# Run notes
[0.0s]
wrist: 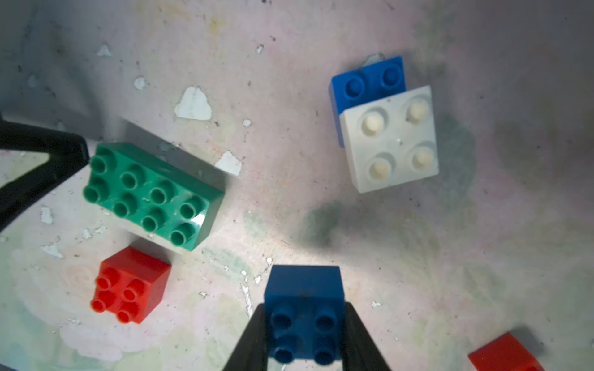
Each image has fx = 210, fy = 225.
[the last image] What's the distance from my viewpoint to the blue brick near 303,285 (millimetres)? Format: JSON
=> {"estimate_mm": 87}
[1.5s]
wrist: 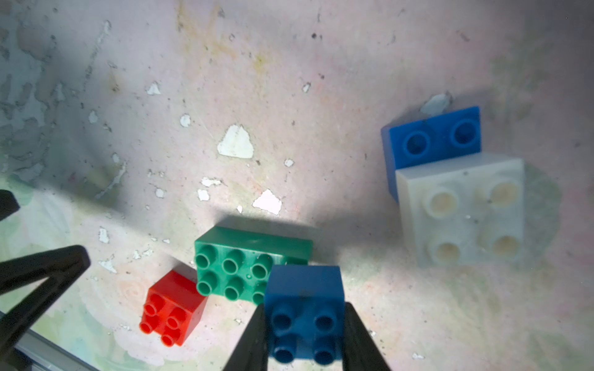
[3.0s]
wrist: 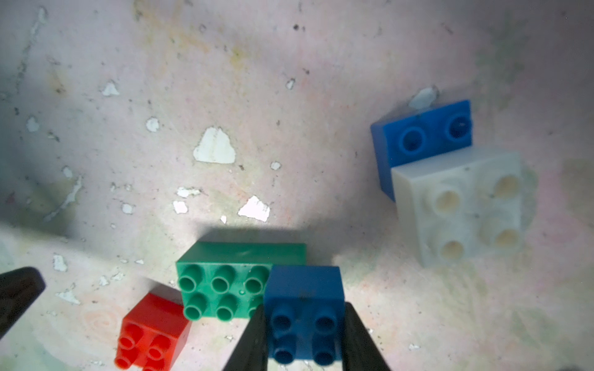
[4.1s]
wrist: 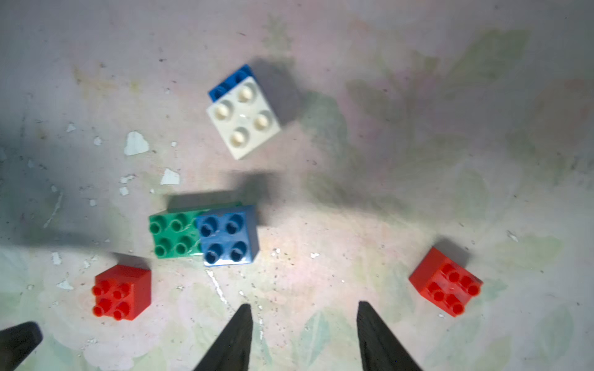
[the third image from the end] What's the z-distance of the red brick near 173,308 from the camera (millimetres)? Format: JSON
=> {"estimate_mm": 133}
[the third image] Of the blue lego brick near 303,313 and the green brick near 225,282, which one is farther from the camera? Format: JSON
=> {"estimate": "green brick"}
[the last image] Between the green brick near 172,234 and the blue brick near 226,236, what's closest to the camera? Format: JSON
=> {"estimate": "blue brick"}
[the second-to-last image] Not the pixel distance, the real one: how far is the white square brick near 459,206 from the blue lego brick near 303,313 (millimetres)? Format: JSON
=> {"estimate_mm": 65}
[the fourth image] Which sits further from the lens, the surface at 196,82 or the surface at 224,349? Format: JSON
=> {"estimate": "surface at 196,82"}
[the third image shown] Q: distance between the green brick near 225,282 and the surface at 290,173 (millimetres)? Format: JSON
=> {"estimate_mm": 61}
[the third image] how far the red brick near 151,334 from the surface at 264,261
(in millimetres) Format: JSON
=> {"estimate_mm": 80}
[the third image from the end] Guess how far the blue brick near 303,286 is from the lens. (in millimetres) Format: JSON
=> {"estimate_mm": 86}
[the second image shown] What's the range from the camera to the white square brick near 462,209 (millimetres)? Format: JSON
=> {"estimate_mm": 67}
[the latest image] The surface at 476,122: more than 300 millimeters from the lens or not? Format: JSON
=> {"estimate": false}
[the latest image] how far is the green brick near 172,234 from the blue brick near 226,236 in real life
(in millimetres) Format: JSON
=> {"estimate_mm": 54}
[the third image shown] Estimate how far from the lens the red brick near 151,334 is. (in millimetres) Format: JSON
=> {"estimate_mm": 117}
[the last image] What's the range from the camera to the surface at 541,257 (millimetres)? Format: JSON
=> {"estimate_mm": 160}
